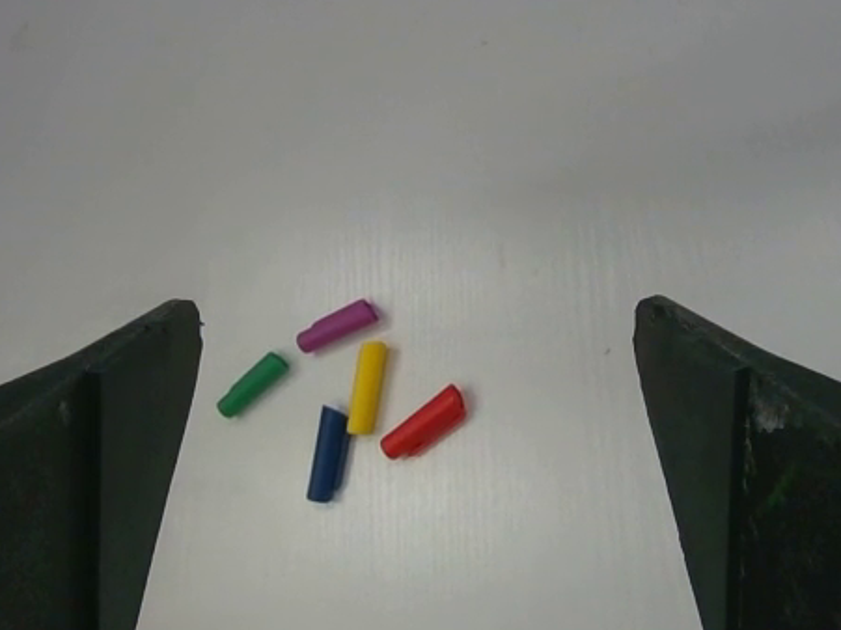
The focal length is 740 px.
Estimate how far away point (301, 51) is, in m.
0.419
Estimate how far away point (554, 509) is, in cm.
28.2
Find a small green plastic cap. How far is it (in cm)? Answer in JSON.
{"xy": [269, 369], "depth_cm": 35.6}
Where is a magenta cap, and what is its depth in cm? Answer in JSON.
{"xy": [360, 314], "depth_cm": 33.9}
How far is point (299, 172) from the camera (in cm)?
39.3
